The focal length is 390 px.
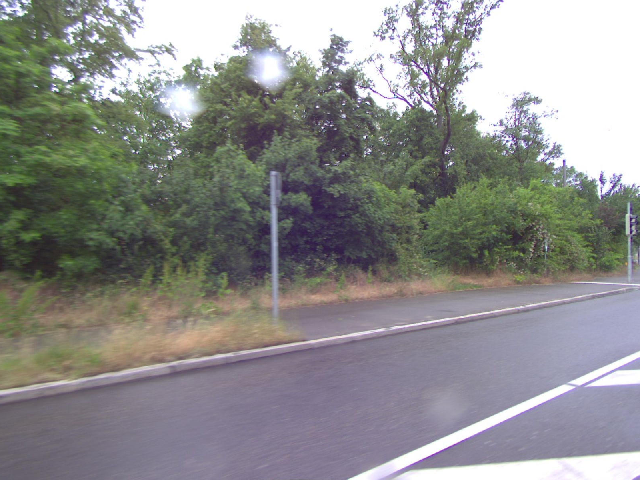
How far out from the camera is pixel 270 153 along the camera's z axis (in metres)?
12.9

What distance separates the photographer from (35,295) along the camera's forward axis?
887cm

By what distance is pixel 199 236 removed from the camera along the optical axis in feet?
38.6

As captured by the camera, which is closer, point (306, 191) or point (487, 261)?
point (306, 191)

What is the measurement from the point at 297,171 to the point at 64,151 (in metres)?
6.60

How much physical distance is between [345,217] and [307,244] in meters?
1.74

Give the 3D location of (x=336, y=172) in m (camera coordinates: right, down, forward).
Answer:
(0.55, -2.17, 13.24)

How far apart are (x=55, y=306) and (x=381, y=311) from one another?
7.96 metres

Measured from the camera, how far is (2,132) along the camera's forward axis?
8408 mm

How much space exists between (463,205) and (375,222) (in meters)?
6.93

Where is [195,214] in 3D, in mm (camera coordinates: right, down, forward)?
(-3853, -757, 11947)

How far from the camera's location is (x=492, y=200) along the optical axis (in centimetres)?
1854

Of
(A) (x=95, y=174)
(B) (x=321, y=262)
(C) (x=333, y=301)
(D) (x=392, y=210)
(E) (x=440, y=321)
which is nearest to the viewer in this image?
(E) (x=440, y=321)

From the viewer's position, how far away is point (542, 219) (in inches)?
725

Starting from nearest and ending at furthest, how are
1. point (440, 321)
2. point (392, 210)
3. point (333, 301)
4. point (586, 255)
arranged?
point (440, 321) < point (333, 301) < point (392, 210) < point (586, 255)

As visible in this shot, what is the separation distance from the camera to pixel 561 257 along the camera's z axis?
22311mm

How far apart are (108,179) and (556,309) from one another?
1211 centimetres

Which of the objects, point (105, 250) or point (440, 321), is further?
point (105, 250)

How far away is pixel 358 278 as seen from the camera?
1543 centimetres

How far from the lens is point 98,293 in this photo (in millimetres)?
9621

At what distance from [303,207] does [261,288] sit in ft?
9.88

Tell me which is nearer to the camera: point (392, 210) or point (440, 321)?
point (440, 321)

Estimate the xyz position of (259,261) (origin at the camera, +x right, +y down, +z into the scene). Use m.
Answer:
(-2.09, 0.71, 13.49)
